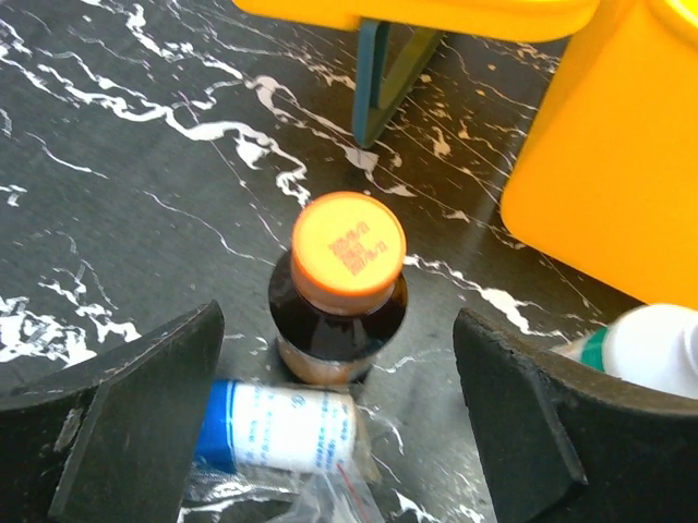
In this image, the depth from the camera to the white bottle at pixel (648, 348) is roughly 13 cm.
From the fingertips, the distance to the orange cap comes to 5 cm.
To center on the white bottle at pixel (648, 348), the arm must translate right.
